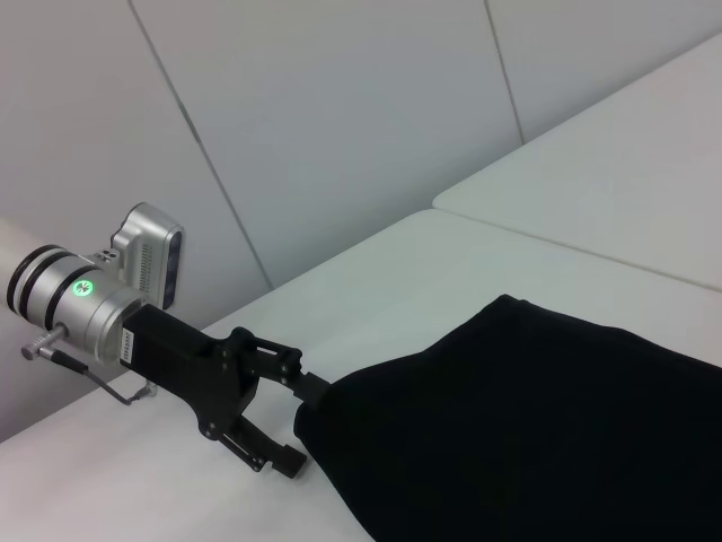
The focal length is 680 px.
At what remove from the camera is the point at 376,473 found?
452mm

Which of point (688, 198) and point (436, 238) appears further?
point (436, 238)

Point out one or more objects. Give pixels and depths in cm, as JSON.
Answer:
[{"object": "grey panelled wall", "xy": [340, 102], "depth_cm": 82.1}]

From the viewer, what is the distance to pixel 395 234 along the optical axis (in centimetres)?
80.9

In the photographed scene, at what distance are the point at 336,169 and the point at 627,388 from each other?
1.646ft

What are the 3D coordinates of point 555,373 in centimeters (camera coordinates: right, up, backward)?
(12.9, -6.9, -47.2)

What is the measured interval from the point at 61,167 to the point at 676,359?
2.029ft

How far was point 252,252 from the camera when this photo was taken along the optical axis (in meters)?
0.841

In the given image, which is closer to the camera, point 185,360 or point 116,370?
point 185,360

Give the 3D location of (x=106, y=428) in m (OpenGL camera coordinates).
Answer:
(-0.249, -0.148, -0.657)

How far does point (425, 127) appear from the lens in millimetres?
873

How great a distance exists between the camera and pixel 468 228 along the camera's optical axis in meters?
0.745

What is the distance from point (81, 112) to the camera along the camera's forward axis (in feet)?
2.362

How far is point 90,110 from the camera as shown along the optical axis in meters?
0.723

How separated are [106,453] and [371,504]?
30.0 cm

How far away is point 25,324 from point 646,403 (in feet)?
2.098

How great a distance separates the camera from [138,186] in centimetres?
76.6

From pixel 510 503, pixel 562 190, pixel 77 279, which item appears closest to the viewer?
pixel 510 503
